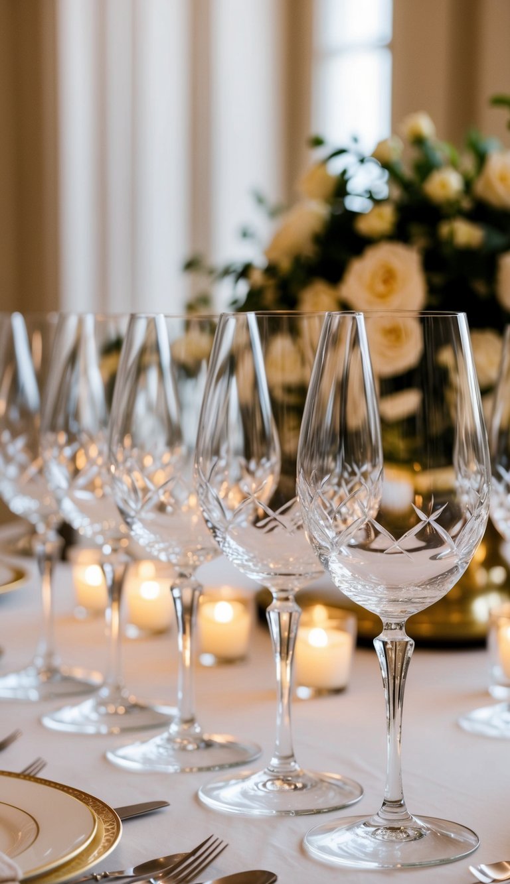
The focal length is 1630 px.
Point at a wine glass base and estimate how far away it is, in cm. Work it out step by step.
Location: (390, 843)
Edges: (303, 841), (477, 841)
Span in the image = 477 - 303 = 174 px
True span ≈ 7.7 cm
Distance = focal length × true span / span in the image = 1630 × 7.7 / 174 = 72.1 cm
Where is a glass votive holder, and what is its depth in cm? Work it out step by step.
Location: (323, 650)
Edges: (315, 695), (332, 607)
Span in the image = √((332 - 315)² + (695 - 607)²) = 90 px
True span ≈ 5.4 cm
Distance = focal length × true span / span in the image = 1630 × 5.4 / 90 = 97.8 cm
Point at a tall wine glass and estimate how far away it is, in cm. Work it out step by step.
Location: (395, 523)
Edges: (390, 864), (400, 311)
Span in the image = √((400 - 390)² + (864 - 311)²) = 553 px
True span ≈ 24.4 cm
Distance = focal length × true span / span in the image = 1630 × 24.4 / 553 = 71.9 cm
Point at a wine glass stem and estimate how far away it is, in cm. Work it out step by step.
Location: (393, 695)
Edges: (393, 623), (393, 823)
Span in the image = 823 - 623 = 200 px
True span ≈ 9.0 cm
Distance = focal length × true span / span in the image = 1630 × 9.0 / 200 = 73.3 cm
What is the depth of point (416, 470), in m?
0.714
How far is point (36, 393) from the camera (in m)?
1.061
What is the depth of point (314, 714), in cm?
93.8
